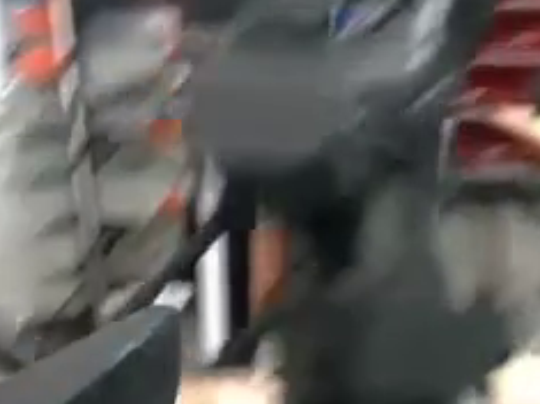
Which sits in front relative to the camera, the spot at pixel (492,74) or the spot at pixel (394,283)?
the spot at pixel (394,283)

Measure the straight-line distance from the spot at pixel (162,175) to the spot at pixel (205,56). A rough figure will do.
approx. 2.5 metres

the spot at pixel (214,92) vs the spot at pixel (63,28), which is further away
the spot at pixel (63,28)

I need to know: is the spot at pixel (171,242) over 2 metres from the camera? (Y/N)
Y

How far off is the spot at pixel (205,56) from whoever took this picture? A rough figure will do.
approx. 0.3 metres

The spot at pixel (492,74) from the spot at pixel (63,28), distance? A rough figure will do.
approx. 2.1 metres

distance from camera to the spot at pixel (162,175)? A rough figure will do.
approx. 2.7 metres

